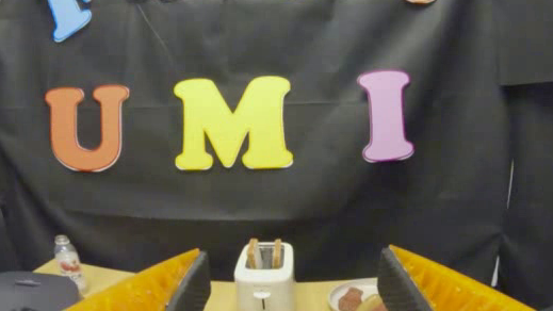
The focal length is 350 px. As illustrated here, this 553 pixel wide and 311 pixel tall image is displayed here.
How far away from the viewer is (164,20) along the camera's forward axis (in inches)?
39.43

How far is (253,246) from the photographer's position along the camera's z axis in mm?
805

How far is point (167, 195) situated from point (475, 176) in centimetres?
101.3

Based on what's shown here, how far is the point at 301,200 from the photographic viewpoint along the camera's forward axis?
1.050 m

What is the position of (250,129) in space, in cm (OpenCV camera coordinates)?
(-7.9, -9.0, 105.6)

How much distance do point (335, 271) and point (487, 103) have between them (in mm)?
824

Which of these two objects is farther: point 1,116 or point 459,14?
point 459,14

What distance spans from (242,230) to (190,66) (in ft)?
1.991

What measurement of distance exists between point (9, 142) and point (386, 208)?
4.181 feet

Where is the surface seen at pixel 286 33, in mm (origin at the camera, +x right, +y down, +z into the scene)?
(29, -443, 1040)

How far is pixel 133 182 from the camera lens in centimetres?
103.0

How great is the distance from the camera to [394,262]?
133 millimetres

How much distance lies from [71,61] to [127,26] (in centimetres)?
23.2

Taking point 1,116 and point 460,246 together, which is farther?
point 460,246

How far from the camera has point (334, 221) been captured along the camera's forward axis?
1057 mm

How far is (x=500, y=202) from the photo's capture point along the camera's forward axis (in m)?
1.014

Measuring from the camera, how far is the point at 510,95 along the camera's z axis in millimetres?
975

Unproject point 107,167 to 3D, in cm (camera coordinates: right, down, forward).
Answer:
(-54.6, 5.6, 101.6)

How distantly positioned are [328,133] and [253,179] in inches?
11.13

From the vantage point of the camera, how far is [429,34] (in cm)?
100.9
